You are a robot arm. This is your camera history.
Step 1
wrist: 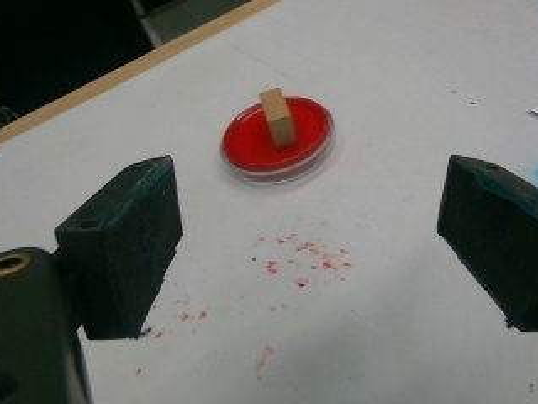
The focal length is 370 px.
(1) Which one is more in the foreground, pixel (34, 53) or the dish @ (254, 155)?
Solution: The dish @ (254, 155)
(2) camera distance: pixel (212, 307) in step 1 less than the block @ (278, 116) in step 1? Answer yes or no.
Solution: Yes
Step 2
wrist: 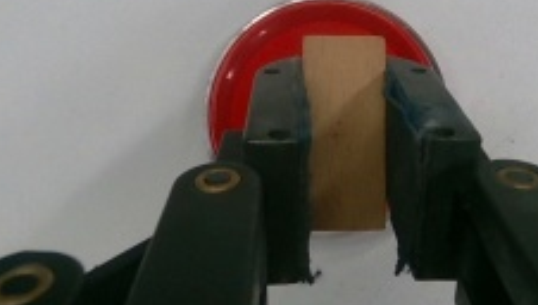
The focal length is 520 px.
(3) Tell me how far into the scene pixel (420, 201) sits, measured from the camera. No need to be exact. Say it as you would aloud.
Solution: Eight centimetres
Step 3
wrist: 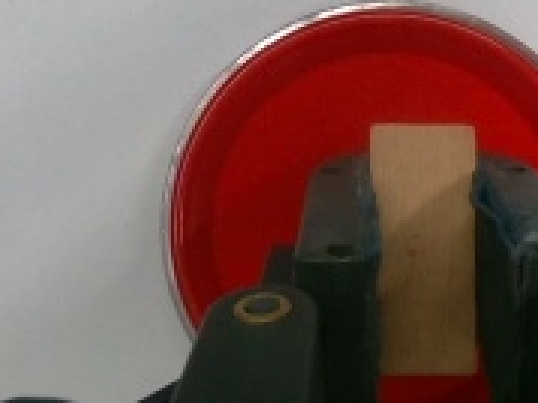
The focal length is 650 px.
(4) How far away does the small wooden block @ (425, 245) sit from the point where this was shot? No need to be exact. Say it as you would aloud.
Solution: Nine centimetres
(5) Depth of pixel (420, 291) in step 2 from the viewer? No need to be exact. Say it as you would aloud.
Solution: Seventeen centimetres
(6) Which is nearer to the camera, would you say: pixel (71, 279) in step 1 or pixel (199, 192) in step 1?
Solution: Pixel (71, 279) in step 1
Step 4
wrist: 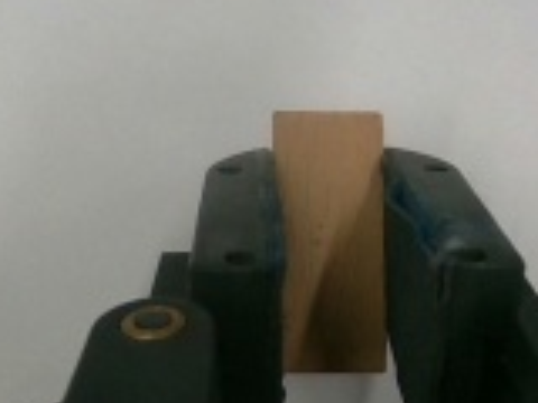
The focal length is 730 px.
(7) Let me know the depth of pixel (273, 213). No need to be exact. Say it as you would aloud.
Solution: Nine centimetres
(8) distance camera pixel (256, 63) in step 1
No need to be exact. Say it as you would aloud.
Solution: Thirty-six centimetres
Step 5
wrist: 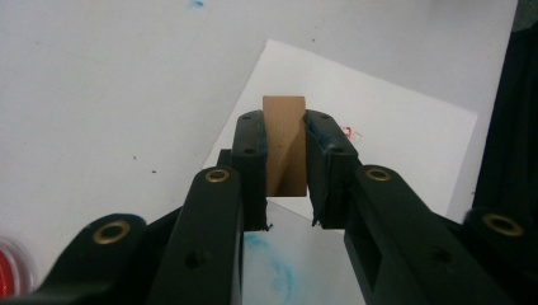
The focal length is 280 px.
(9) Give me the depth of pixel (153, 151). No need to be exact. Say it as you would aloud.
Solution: Nineteen centimetres
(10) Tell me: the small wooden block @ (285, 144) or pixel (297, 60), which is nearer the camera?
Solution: The small wooden block @ (285, 144)
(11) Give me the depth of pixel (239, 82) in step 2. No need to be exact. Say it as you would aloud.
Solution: Seventeen centimetres
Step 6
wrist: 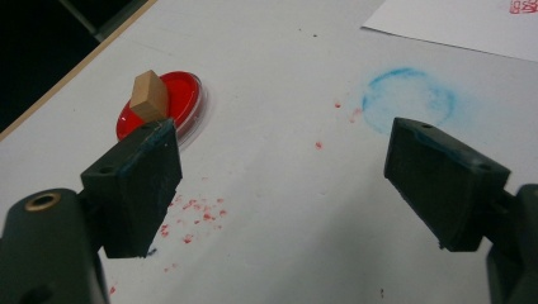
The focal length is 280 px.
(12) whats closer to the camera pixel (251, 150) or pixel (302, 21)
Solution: Pixel (251, 150)
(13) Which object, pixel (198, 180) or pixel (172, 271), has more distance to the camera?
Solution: Pixel (198, 180)
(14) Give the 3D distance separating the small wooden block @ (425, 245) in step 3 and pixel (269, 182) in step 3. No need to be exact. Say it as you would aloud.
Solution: Four centimetres
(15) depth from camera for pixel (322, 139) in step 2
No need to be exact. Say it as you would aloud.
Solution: Ten centimetres
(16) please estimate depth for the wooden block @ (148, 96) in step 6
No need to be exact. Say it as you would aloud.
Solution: Nineteen centimetres
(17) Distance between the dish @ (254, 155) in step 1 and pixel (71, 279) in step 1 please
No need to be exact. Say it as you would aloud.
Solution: Eighteen centimetres
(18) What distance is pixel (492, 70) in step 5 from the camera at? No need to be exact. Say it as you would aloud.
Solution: Eighteen centimetres
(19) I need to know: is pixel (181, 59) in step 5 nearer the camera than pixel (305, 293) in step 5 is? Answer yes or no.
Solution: No
